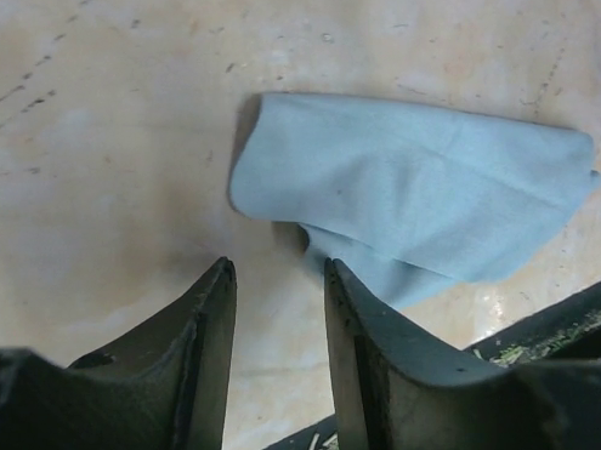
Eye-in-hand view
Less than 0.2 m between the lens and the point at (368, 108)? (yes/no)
Yes
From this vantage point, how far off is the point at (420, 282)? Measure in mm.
The distance between the lens and the point at (420, 282) is 174 mm.
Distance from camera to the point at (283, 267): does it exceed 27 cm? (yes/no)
No
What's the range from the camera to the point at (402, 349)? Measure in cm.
The camera sees the point at (402, 349) at a depth of 8.1 cm.
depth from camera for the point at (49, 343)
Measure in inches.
Seen from the camera, the point at (49, 343) lies at a depth of 5.4 in.
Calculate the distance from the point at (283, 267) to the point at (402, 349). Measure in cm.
Measured in 3D, the distance from the point at (283, 267) to the point at (402, 349) is 8.3 cm.
